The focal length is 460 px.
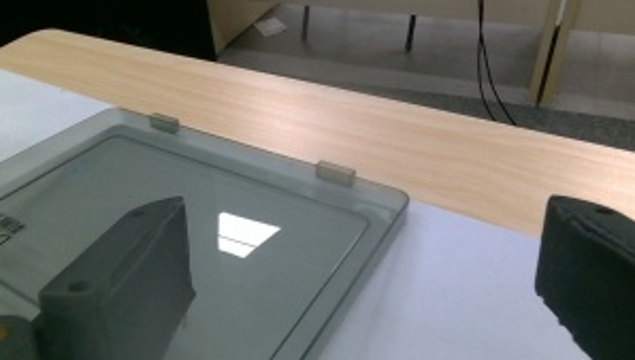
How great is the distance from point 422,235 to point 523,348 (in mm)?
62

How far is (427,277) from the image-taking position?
19.1cm

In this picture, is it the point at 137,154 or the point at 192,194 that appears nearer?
the point at 192,194

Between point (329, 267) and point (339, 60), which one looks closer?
point (329, 267)

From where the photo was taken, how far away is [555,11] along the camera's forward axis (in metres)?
1.171

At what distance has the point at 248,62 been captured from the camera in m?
1.783

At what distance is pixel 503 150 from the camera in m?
0.277

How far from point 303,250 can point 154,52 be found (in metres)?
0.298

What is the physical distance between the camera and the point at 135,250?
0.253 ft

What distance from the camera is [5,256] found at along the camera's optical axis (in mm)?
202

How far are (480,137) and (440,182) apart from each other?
0.049 m

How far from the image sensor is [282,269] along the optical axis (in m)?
0.200

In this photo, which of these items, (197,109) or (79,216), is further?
(197,109)

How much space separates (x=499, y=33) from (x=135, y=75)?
5.323ft

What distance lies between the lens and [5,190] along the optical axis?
0.236 m

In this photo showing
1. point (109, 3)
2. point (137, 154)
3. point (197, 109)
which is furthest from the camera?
point (109, 3)

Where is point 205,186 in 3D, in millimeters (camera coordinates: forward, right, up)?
(242, -58, -3)

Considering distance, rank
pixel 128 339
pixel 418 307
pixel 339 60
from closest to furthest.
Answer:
pixel 128 339, pixel 418 307, pixel 339 60

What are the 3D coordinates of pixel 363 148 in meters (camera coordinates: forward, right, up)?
(0.293, 0.029, 0.020)

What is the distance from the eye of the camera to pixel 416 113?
0.313 meters

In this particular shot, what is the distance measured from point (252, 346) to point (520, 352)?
3.87 inches

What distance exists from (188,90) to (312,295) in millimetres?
238

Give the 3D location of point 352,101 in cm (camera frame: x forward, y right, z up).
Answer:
(33.3, 2.5, 5.6)
